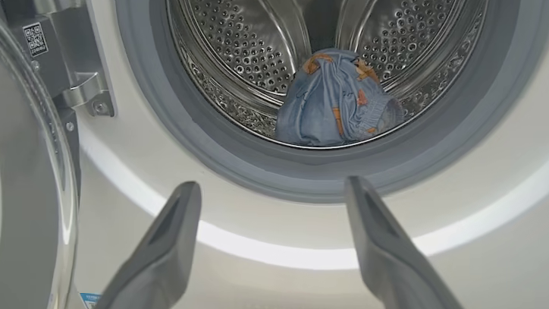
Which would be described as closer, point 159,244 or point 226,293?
point 159,244

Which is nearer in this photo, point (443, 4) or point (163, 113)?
point (163, 113)

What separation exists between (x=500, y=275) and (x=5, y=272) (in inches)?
17.16

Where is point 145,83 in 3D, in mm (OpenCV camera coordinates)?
(-112, -62, 316)

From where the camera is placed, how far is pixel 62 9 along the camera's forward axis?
0.270m

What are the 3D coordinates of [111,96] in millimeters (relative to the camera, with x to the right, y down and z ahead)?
(-145, -52, 325)

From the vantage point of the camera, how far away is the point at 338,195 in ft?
1.201

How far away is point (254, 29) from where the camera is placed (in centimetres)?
64.3

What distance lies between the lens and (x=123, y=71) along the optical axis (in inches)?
12.46

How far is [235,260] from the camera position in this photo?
402 mm

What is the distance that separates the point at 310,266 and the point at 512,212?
20.0 cm

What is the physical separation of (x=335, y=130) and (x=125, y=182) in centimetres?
23.3

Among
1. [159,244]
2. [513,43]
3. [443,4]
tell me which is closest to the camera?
[159,244]

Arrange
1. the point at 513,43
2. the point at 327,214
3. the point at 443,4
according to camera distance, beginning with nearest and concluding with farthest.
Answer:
the point at 513,43 < the point at 327,214 < the point at 443,4

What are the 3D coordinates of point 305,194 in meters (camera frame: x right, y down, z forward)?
(0.031, 0.040, 0.369)

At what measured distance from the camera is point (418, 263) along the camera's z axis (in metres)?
0.076

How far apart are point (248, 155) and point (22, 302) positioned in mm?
215

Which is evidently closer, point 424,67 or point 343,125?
point 343,125

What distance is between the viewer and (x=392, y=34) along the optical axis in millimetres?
613

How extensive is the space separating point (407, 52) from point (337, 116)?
0.285 m

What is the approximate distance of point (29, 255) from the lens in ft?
0.790

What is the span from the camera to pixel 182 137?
345mm

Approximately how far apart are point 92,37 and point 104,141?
0.339 ft
